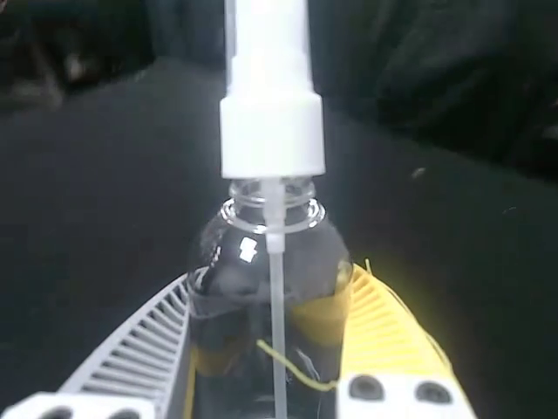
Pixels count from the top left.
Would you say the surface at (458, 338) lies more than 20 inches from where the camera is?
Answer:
No
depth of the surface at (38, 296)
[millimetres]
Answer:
~239 millimetres
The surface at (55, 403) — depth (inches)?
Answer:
~2.8 inches
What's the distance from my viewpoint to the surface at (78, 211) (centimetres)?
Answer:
~29.6 centimetres
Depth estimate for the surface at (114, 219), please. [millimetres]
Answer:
~296 millimetres
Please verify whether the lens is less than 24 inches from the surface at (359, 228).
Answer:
Yes
